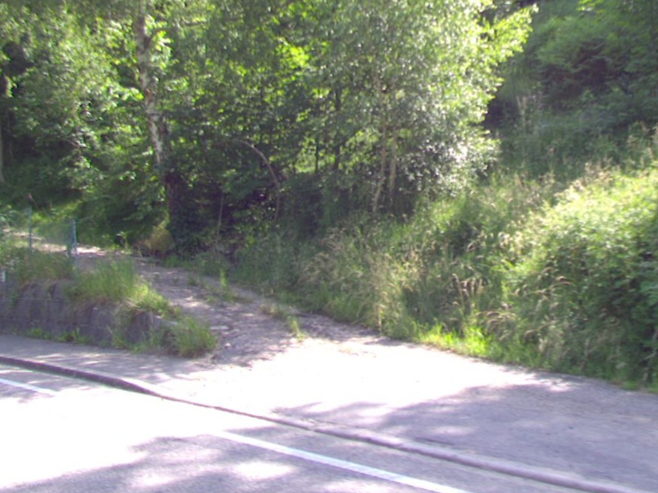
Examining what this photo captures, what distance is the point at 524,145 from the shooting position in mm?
17712

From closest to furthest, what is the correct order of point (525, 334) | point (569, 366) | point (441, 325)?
point (569, 366) → point (525, 334) → point (441, 325)

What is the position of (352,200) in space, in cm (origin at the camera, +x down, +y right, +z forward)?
(-88, 49, 1579)

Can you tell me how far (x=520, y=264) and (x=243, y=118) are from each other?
935 centimetres

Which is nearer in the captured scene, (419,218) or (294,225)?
(419,218)

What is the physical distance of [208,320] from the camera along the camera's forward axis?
35.5 ft

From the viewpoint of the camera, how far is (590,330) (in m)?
9.10

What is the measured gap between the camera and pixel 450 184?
16.5m

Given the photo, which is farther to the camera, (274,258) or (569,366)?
(274,258)

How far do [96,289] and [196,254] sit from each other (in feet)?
17.9

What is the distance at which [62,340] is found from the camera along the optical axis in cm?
1333

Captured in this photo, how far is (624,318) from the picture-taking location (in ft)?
30.2

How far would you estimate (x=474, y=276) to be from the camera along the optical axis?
12.0m

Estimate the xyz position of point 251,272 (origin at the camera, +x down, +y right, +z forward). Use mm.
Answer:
(489, -1486, 15503)

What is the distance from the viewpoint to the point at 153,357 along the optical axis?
35.3 feet

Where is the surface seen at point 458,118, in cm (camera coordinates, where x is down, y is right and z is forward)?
(-218, 229, 1376)

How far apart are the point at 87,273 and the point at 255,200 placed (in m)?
6.41

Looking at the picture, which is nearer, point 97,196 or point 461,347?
point 461,347

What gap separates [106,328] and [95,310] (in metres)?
0.60

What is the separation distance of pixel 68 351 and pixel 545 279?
22.7 ft

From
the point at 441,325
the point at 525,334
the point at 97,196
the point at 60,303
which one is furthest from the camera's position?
the point at 97,196

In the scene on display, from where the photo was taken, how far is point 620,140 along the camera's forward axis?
624 inches

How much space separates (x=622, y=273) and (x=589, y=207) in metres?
1.64
